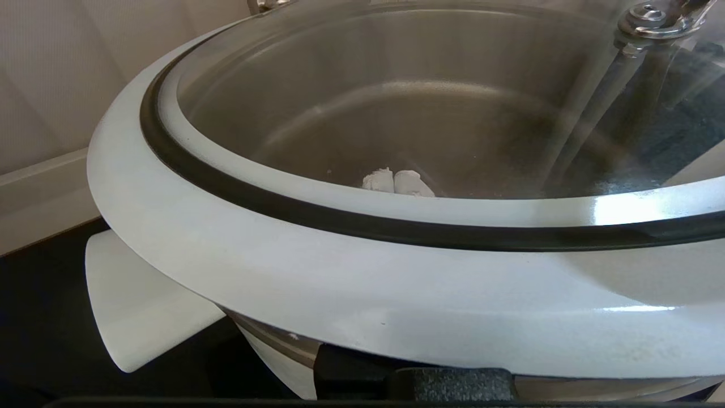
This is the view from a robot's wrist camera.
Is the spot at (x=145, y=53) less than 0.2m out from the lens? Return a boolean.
false
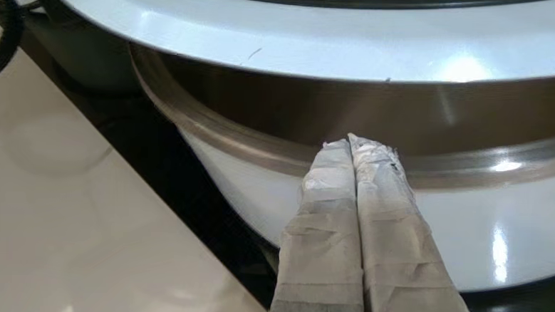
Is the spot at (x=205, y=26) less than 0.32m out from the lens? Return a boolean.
true
